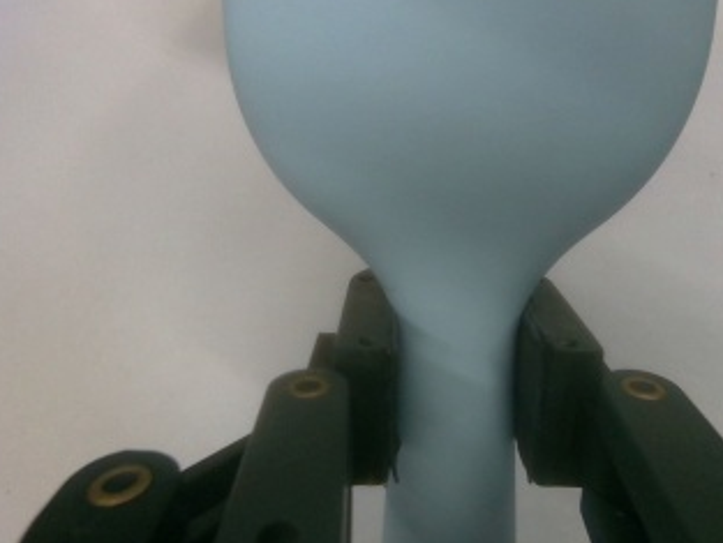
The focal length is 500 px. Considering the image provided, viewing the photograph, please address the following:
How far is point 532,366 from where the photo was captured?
0.078 meters

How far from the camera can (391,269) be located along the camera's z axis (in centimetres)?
8.4

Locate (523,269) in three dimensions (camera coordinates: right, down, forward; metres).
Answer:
(0.027, 0.000, 0.081)

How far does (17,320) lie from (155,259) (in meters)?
0.057

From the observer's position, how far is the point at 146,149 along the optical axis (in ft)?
0.743

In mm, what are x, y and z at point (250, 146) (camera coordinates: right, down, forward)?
(-47, -53, 218)

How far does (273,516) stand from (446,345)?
4.2 centimetres

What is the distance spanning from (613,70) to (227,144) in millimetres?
181

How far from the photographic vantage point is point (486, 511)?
0.277 ft

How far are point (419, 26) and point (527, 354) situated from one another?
0.052 metres

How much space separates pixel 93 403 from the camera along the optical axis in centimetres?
18.7

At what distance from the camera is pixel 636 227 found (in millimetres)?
176

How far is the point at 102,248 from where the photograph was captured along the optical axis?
211mm

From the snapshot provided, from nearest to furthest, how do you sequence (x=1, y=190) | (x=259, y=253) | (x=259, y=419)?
(x=259, y=419) → (x=259, y=253) → (x=1, y=190)

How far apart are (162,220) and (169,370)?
6.3 centimetres

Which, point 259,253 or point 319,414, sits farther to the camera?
point 259,253

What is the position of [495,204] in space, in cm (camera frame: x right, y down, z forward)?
(2.0, -1.0, 7.5)

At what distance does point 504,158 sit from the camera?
0.235 ft

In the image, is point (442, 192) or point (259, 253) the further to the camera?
point (259, 253)

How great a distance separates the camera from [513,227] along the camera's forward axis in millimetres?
77

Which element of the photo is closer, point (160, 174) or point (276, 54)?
point (276, 54)

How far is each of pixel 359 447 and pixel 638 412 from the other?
0.040m

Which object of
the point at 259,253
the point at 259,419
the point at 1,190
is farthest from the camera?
the point at 1,190
